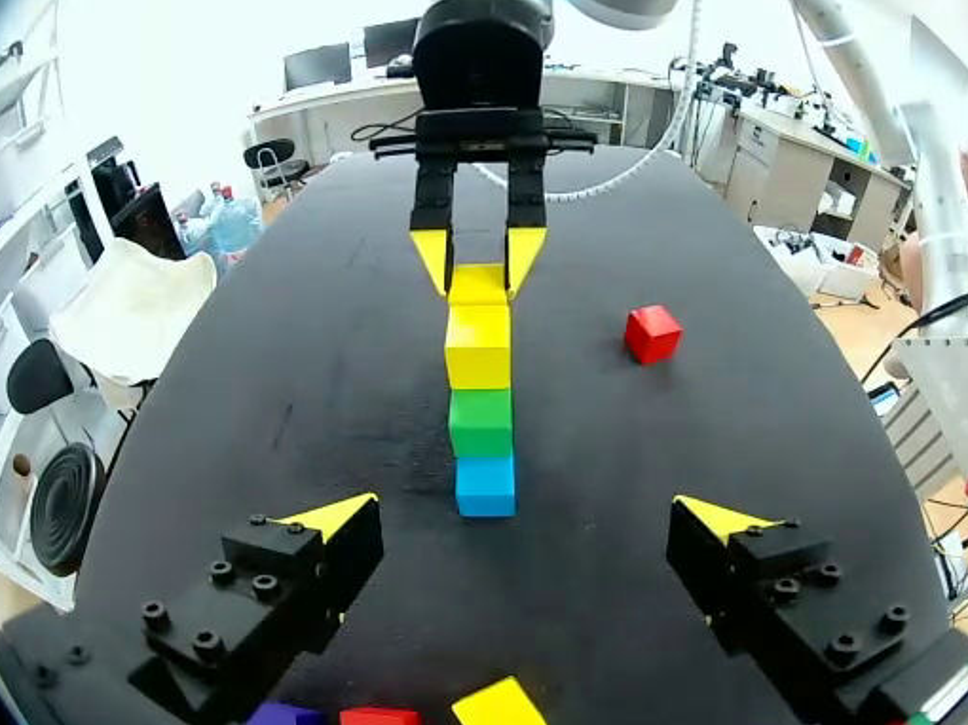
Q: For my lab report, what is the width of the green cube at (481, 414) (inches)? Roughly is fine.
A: around 1 in
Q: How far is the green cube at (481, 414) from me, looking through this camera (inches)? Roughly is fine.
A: around 8 in
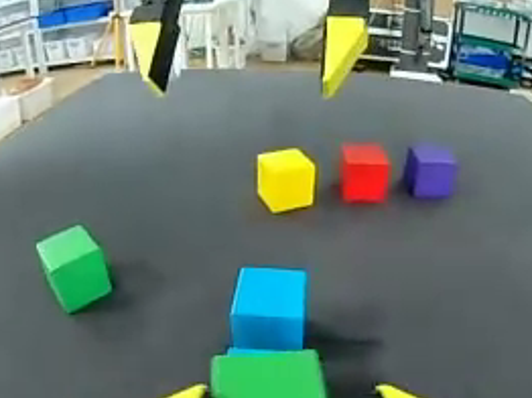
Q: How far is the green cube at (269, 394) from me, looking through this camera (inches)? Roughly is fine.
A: around 4 in
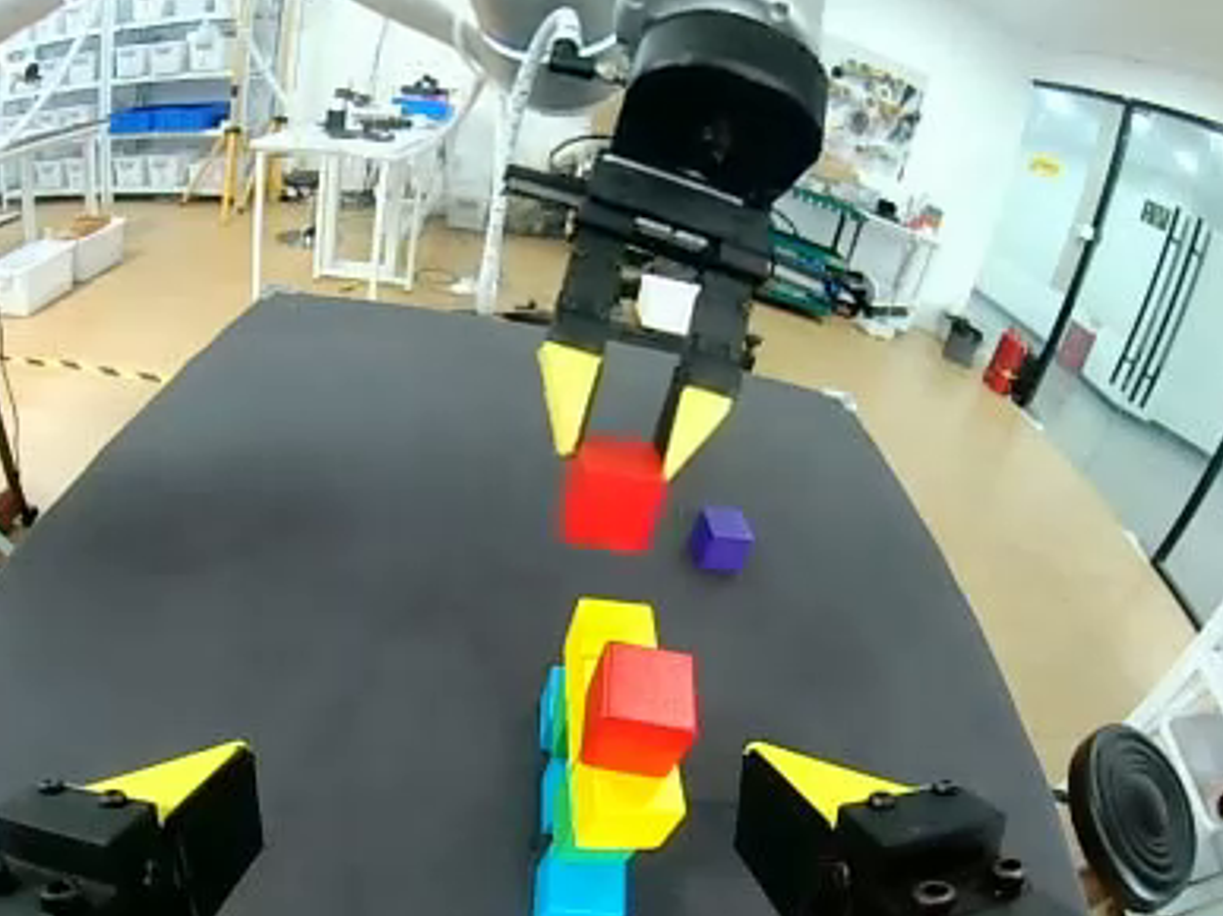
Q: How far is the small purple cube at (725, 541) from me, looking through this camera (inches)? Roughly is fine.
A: around 17 in
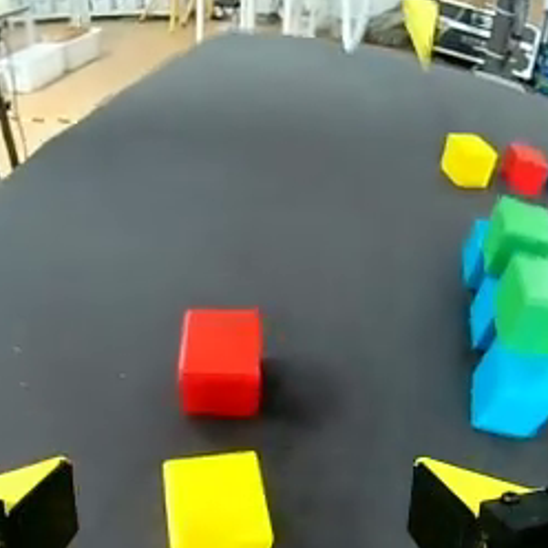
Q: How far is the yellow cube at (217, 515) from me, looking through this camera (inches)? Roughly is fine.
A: around 5 in
